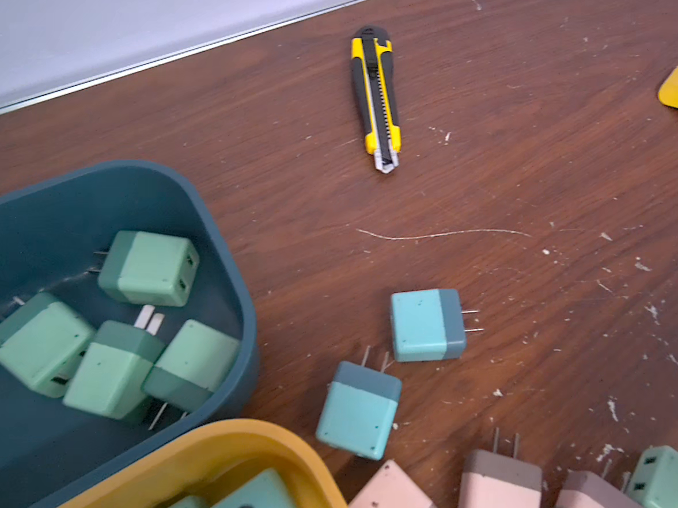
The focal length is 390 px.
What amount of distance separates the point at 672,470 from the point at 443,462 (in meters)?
0.135

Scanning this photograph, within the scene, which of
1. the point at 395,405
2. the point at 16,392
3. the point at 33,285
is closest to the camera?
the point at 395,405

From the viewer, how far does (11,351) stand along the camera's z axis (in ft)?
0.804

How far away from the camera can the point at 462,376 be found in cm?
24.8

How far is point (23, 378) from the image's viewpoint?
0.238m

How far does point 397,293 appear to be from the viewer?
10.01 inches

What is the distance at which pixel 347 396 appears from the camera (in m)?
0.221

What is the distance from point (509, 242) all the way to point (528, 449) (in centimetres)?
14.7

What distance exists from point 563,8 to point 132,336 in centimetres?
54.8

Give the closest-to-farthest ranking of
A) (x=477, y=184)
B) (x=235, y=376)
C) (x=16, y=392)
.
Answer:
(x=235, y=376) < (x=16, y=392) < (x=477, y=184)

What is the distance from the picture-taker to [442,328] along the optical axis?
0.239 m

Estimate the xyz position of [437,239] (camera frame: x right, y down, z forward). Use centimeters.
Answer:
(8.1, -1.0, 30.3)

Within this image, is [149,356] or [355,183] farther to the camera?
[355,183]

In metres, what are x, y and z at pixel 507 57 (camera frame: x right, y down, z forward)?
(0.183, -0.195, 0.413)

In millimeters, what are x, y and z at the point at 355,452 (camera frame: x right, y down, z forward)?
(10, 106, 211)

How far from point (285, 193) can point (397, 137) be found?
105mm

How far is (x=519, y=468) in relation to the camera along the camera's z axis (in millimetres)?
196

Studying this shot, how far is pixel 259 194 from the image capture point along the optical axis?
331mm

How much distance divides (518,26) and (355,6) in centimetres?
18.5

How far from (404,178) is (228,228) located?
0.146 metres

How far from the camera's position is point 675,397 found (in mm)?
233

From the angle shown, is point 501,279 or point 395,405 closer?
point 395,405

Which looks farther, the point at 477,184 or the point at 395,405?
the point at 477,184
